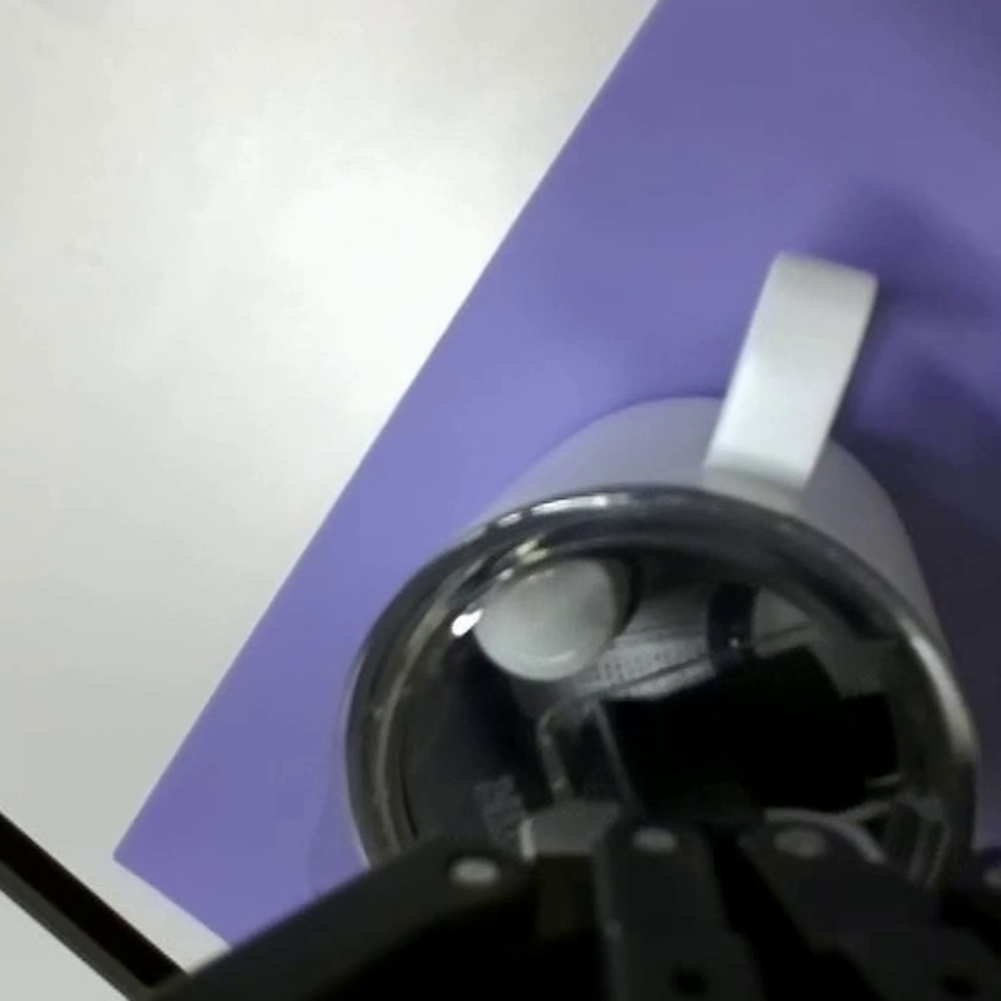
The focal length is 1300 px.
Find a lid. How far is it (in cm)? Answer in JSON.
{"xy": [648, 655], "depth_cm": 18.0}
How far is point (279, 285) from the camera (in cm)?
27.1
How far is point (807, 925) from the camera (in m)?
0.112
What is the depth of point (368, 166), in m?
0.258
